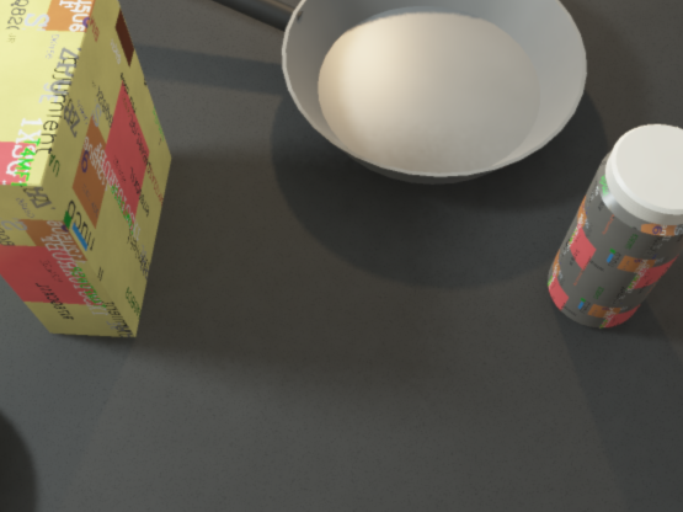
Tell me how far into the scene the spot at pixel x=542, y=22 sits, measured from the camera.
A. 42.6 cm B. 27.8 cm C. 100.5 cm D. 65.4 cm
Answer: D.
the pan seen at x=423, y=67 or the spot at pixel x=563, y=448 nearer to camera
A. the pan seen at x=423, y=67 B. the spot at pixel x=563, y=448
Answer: B.
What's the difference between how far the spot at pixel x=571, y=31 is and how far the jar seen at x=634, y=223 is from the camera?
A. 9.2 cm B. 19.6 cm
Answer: B.
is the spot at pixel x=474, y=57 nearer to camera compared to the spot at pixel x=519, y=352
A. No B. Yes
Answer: A.
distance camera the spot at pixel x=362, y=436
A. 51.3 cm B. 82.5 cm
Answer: A.
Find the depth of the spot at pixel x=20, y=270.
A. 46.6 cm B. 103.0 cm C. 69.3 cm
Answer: A.
